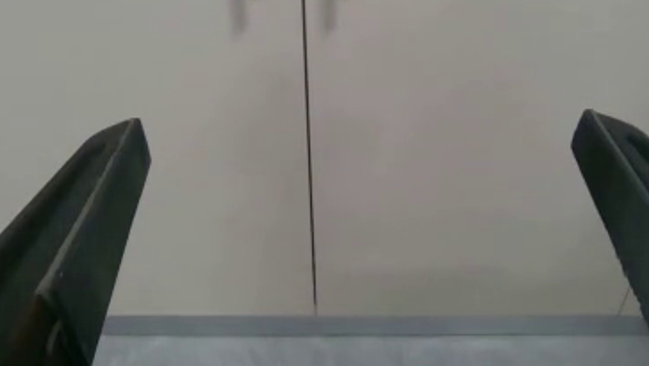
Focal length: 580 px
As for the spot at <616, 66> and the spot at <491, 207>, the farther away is the spot at <491, 207>.
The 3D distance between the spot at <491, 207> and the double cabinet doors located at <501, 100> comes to 0.135 metres.
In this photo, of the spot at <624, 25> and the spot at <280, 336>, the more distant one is the spot at <280, 336>.
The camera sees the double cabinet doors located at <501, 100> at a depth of 0.552 metres.
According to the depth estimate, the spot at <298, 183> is 0.617 metres from the camera.
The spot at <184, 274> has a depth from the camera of 0.706 metres.
